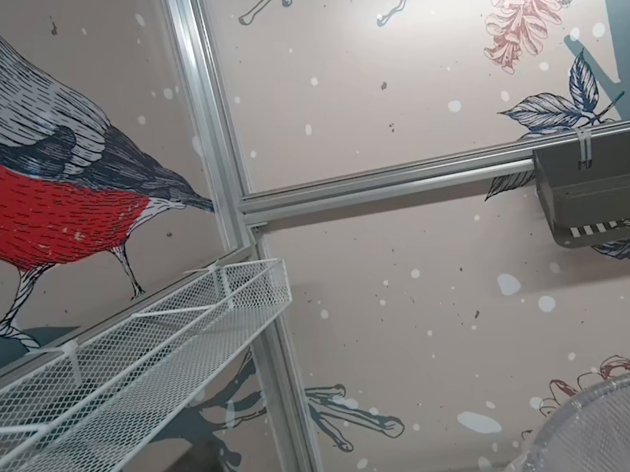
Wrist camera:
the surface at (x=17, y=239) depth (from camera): 43.9cm
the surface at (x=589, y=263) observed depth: 57.0cm
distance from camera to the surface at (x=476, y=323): 64.0cm
